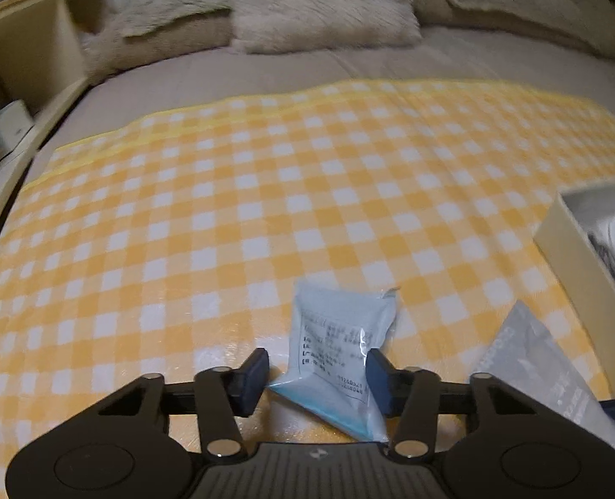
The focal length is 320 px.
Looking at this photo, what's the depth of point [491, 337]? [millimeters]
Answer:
172 millimeters.
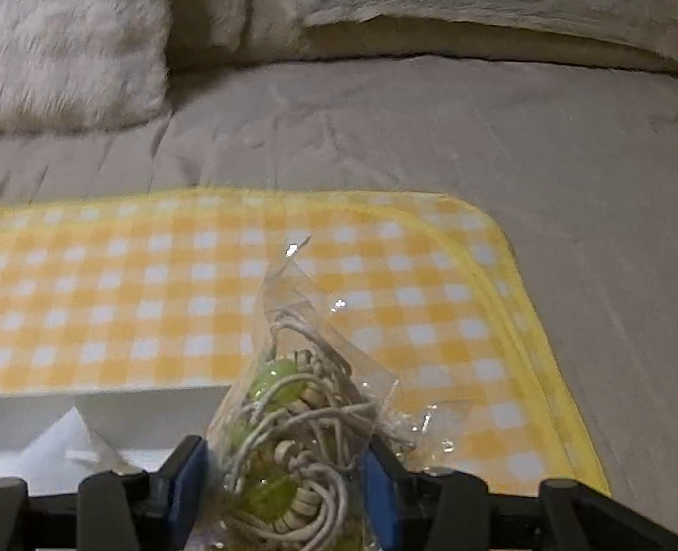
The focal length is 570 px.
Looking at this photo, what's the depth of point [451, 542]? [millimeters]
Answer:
76 millimeters.
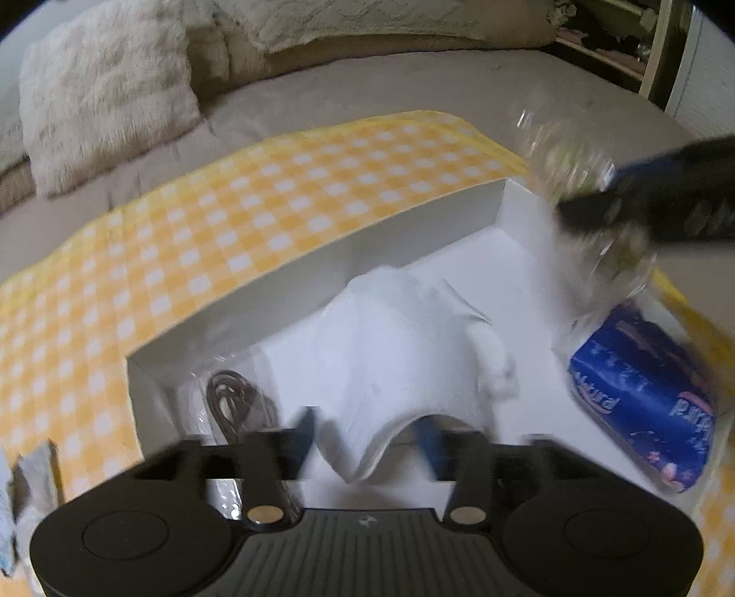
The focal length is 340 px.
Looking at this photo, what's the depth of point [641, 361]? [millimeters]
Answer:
151 millimeters.
